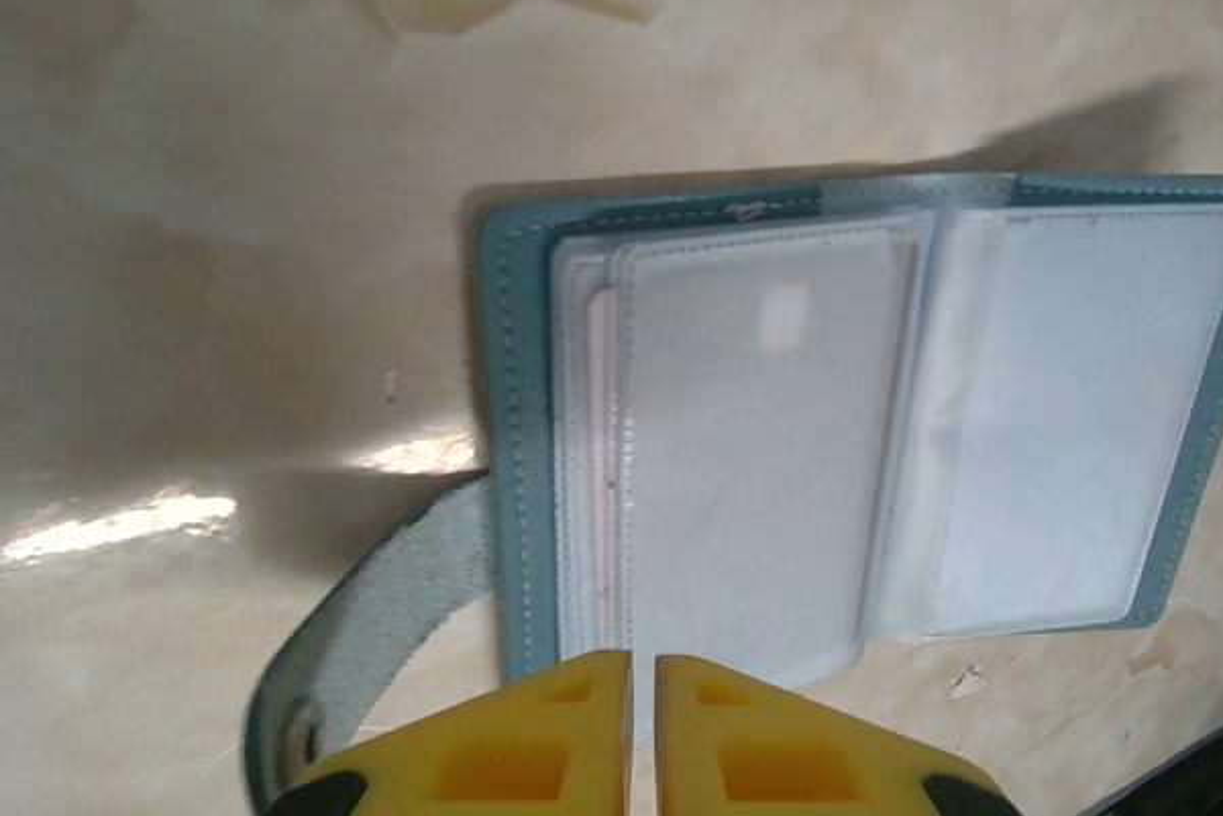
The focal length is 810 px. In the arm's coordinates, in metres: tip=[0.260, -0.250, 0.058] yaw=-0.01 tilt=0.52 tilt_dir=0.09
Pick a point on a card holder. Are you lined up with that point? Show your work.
Card holder: at (514, 413)
Where the gripper would land: (524, 536)
Gap right in the picture ≈ 0.001 m
Gap up in the picture ≈ 0.020 m
Picture right, in the arm's axes = (cos(yaw), sin(yaw)) = (cos(-0.01), sin(-0.01)) = (1.000, -0.010)
Picture up, in the arm's axes = (-sin(yaw), cos(yaw)) = (0.010, 1.000)
Move = gap right * picture right + gap up * picture up = 0.001 * (1.000, -0.010) + 0.020 * (0.010, 1.000) = (0.001, 0.020) m
Target = tip + move = (0.260, -0.250) + (0.001, 0.020) = (0.261, -0.230) m
Length of the move = sqrt(0.001^2 + 0.020^2) = 0.02002 m
Lined up (within 0.02 m)? 0.02002 >= 0.02, so no
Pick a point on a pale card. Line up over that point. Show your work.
Pale card: at (753, 453)
Where the gripper would land: (524, 536)
Gap right in the picture ≈ 0.038 m
Gap up in the picture ≈ 0.007 m
Picture right, in the arm's axes = (cos(yaw), sin(yaw)) = (cos(-0.01), sin(-0.01)) = (1.000, -0.010)
Picture up, in the arm's axes = (-sin(yaw), cos(yaw)) = (0.010, 1.000)
Move = gap right * picture right + gap up * picture up = 0.038 * (1.000, -0.010) + 0.007 * (0.010, 1.000) = (0.038, 0.007) m
Target = tip + move = (0.260, -0.250) + (0.038, 0.007) = (0.298, -0.243) m
Length of the move = sqrt(0.038^2 + 0.007^2) = 0.039 m
Lined up before the move (within 0.02 m)? 0.039 >= 0.02, so no
